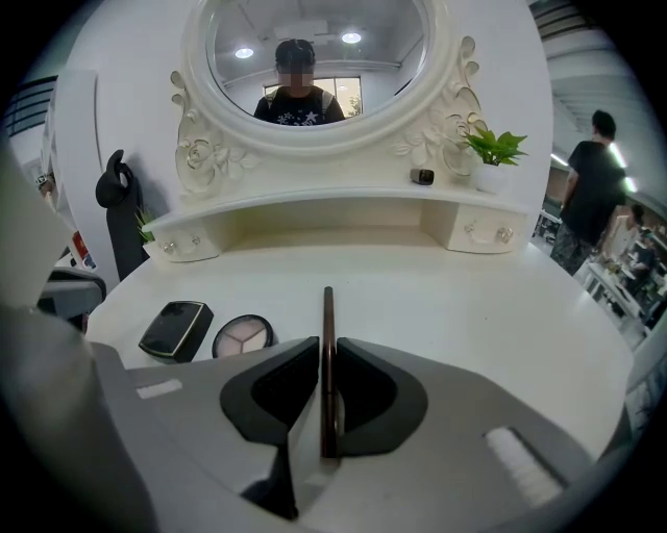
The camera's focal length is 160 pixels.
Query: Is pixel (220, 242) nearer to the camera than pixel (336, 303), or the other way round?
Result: Pixel (336, 303)
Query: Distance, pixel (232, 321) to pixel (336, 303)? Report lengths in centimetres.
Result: 9.3 cm
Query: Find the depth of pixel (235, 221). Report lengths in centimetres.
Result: 28.0 cm
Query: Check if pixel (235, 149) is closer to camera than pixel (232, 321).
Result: No
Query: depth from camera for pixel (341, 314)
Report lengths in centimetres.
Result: 13.6 cm
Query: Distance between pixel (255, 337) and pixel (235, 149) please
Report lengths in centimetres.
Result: 33.0 cm
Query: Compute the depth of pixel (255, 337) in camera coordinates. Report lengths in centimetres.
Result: 10.1 cm
